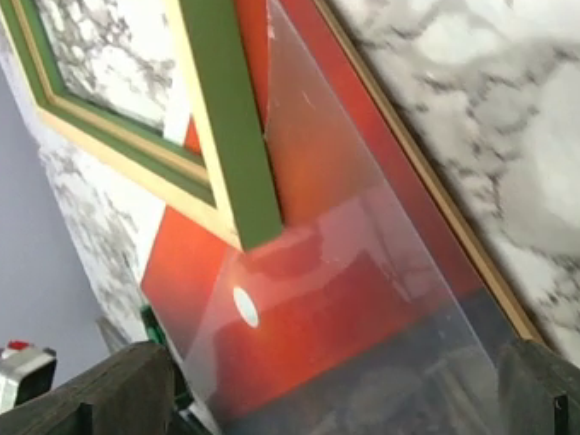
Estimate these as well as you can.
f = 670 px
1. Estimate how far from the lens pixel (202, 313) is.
Roughly 44.3 cm from the viewpoint.
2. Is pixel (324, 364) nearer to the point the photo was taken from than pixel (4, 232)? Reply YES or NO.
YES
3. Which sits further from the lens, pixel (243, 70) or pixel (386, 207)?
The more distant is pixel (243, 70).
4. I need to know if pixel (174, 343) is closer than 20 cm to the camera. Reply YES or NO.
NO
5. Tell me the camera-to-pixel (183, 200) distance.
About 32.3 cm from the camera.
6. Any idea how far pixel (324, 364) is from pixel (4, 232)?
It's about 62.1 cm.
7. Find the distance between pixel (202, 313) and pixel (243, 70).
The distance is about 22.5 cm.
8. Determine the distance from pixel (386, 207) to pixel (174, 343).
About 37.6 cm.
